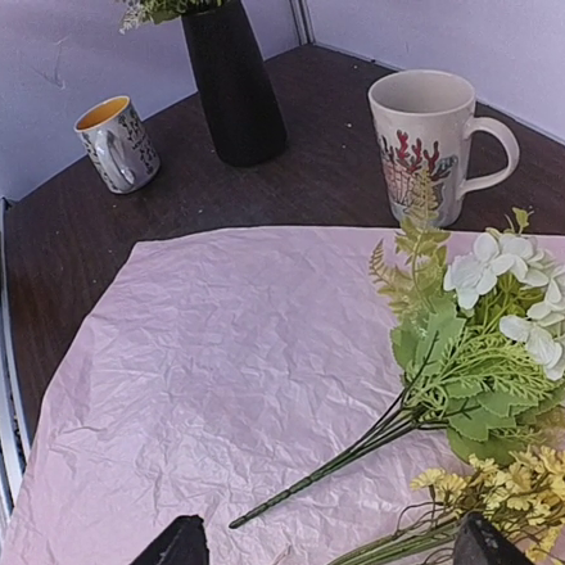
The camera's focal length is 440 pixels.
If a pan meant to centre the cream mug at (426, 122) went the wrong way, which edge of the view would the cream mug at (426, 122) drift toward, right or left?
right
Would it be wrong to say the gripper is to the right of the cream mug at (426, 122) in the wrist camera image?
yes
